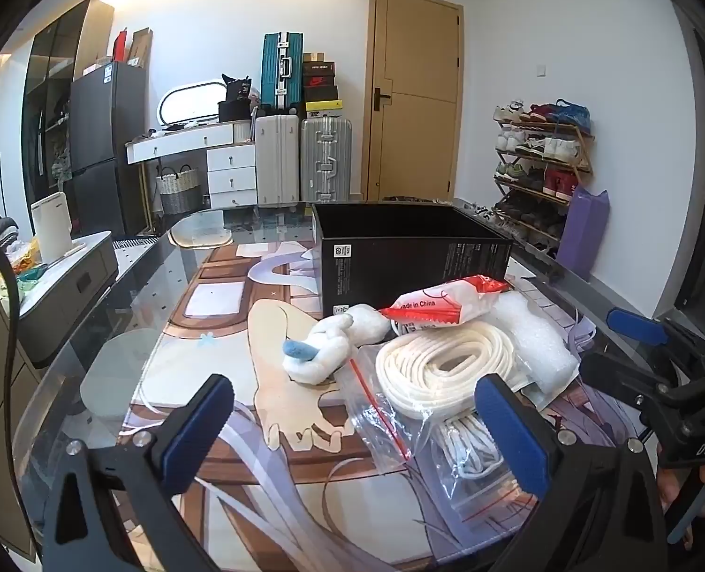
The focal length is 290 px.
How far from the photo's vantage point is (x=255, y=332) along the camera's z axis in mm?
222

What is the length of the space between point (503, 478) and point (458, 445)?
1.30 inches

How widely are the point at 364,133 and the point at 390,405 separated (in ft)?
8.128

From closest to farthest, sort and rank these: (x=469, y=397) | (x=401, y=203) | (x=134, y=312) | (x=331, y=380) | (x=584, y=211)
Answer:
(x=469, y=397) < (x=331, y=380) < (x=134, y=312) < (x=401, y=203) < (x=584, y=211)

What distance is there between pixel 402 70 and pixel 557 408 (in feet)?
8.756

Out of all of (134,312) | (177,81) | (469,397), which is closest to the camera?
(469,397)

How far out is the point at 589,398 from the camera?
15.4 centimetres

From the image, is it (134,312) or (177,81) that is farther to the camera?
(177,81)

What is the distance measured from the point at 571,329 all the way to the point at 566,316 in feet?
0.089

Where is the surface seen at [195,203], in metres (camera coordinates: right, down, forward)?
(-1.150, -0.609, 1.828)

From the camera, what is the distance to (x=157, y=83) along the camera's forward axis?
150.3cm

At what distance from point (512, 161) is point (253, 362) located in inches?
82.88

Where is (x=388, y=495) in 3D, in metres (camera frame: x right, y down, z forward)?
(0.017, 0.102, 0.112)

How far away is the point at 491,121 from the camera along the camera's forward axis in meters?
1.889

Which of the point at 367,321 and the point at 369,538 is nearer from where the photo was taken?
the point at 369,538

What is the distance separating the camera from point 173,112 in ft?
5.415

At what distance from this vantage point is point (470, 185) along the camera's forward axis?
236.2cm

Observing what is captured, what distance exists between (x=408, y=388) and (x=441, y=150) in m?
2.756

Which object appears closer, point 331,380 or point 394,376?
point 394,376

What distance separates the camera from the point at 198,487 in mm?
104

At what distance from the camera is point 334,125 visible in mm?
1689

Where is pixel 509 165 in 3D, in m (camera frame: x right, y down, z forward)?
(1.030, -0.800, 1.577)

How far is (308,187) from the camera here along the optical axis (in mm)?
1880
